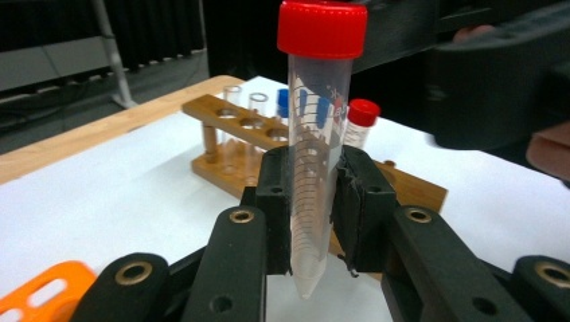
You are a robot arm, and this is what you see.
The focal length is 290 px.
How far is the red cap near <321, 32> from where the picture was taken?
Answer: I'd estimate 2.3 inches.
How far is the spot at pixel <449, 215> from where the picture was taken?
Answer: I'd estimate 12.0 inches.
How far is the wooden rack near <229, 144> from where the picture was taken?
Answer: I'd estimate 13.8 inches.
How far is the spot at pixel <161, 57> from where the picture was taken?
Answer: I'd estimate 87.5 inches.
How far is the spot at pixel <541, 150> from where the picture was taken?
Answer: I'd estimate 5.3 inches.
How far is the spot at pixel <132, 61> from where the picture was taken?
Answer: I'd estimate 80.7 inches.
